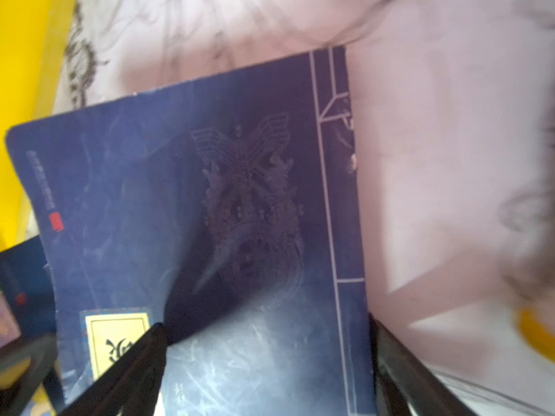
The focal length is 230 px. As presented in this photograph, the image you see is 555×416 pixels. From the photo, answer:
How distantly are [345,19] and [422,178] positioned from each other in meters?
0.052

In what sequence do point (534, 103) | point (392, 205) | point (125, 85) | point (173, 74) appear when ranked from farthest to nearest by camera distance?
point (125, 85), point (173, 74), point (392, 205), point (534, 103)

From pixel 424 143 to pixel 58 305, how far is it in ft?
0.512

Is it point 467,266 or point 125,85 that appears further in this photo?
point 125,85

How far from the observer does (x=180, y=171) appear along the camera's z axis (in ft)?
0.269

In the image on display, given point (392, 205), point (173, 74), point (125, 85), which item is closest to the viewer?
point (392, 205)

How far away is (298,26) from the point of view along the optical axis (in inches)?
3.17

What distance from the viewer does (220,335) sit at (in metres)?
0.091

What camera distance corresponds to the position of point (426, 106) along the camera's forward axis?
0.230 feet

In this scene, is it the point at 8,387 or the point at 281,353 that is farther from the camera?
the point at 8,387

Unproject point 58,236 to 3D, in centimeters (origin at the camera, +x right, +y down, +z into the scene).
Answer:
(-9.2, 1.1, 9.4)

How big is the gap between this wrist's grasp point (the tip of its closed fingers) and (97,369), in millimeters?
77

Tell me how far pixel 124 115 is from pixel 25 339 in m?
0.162

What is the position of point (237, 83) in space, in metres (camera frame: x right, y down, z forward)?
(-0.013, -0.037, 0.073)

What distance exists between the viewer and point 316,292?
0.082 meters

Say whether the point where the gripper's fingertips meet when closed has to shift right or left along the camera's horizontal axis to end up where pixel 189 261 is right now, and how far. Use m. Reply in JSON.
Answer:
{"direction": "left", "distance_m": 0.027}

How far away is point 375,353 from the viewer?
88 millimetres

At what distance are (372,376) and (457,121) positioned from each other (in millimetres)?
81

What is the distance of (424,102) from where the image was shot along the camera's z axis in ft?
0.230

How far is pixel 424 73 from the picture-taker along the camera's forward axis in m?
0.068

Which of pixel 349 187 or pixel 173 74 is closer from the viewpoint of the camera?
pixel 349 187

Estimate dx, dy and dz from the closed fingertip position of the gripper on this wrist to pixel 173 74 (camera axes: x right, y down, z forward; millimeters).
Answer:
(-46, -112, 19)

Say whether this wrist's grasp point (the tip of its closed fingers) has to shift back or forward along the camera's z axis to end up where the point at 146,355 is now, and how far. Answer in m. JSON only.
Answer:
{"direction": "back", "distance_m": 0.018}

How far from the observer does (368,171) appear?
0.270ft

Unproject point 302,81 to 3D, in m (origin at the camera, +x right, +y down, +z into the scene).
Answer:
(0.007, -0.036, 0.071)

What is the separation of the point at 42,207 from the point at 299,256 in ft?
0.350

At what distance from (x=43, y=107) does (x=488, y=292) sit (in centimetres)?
29.9
